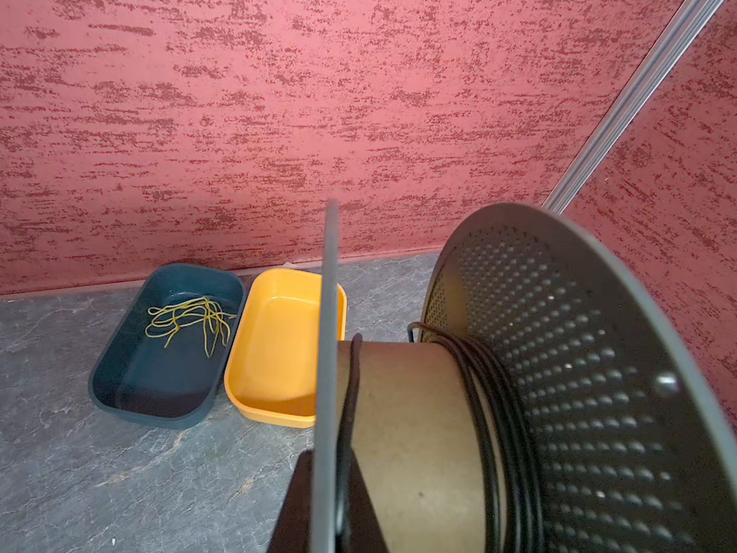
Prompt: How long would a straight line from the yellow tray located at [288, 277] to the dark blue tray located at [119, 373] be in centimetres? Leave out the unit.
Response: 29.3

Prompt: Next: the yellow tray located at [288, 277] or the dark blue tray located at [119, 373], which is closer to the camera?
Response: dark blue tray

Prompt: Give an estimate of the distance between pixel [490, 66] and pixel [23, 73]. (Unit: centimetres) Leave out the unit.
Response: 62.2

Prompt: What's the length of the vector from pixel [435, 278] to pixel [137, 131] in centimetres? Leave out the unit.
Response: 45.1

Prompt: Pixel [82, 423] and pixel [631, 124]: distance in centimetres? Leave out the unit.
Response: 105.5

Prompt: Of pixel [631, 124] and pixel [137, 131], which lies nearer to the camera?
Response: pixel [137, 131]

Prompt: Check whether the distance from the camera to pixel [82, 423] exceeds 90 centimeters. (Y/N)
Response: N

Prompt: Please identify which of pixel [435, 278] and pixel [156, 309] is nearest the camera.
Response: pixel [435, 278]

